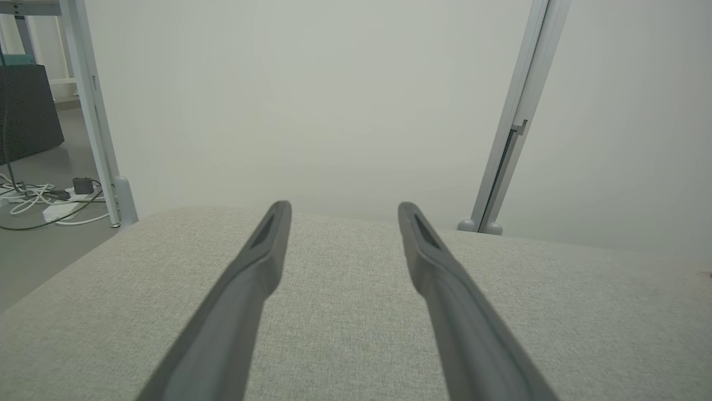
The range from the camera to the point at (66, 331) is 23 cm.
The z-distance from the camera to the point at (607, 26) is 54 cm.
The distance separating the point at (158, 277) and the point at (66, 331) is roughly 8 cm.
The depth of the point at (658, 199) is 68 cm.
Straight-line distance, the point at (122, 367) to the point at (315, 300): 16 cm.
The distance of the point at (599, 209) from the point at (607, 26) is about 43 cm.
